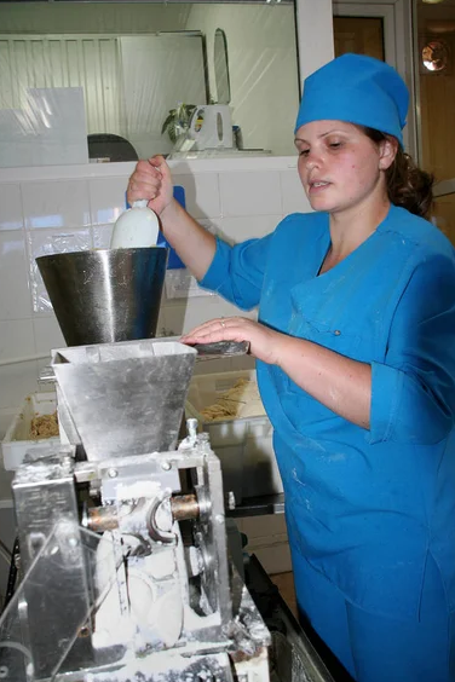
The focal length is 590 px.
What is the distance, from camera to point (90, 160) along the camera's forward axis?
7.34 ft

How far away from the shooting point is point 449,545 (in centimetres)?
105

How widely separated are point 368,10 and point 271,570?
260 cm

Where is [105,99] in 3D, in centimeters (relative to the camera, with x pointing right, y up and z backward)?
(-49, 98, -241)

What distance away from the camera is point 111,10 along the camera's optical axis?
238 cm

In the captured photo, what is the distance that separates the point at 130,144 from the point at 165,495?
6.43 ft

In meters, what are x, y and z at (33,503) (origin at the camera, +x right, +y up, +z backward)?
(-0.20, -0.16, -0.60)

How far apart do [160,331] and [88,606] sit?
5.58 feet

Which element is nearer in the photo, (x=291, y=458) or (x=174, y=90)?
(x=291, y=458)

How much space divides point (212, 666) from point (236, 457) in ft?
2.89

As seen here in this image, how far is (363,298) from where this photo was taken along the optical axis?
1019 mm

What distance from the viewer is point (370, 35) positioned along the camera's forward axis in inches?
113

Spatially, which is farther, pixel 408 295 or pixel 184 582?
pixel 408 295

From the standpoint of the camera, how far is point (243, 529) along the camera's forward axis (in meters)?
2.39

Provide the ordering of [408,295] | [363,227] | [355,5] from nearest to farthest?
1. [408,295]
2. [363,227]
3. [355,5]

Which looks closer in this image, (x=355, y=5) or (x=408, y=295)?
(x=408, y=295)

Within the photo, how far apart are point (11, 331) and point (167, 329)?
0.57 metres

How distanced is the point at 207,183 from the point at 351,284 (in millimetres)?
1342

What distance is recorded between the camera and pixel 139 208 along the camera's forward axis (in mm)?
1091

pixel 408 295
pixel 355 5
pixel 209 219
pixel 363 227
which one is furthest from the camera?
pixel 355 5

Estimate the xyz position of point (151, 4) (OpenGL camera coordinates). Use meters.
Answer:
(-0.30, 1.35, -2.38)

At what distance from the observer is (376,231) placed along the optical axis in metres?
1.08

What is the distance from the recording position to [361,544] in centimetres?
105
